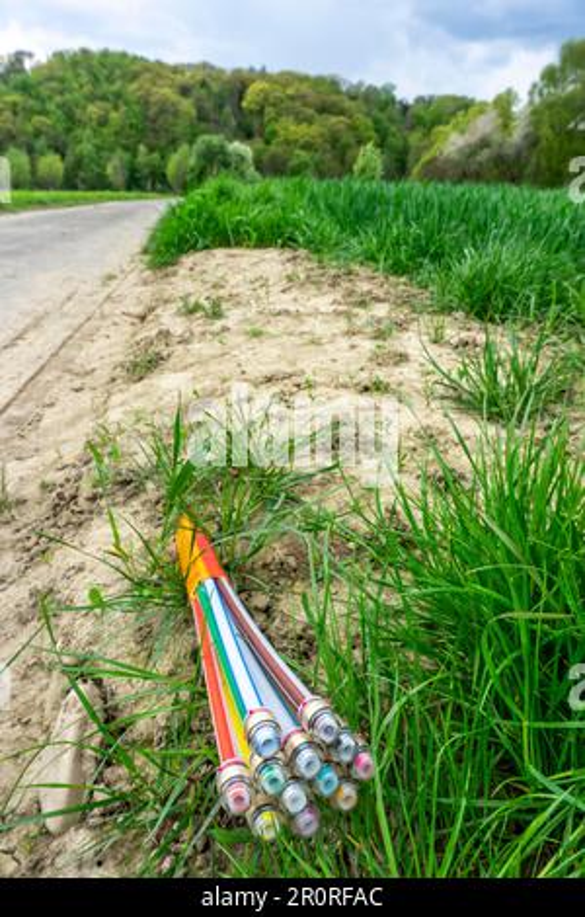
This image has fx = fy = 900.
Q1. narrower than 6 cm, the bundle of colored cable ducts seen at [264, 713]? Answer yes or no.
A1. no

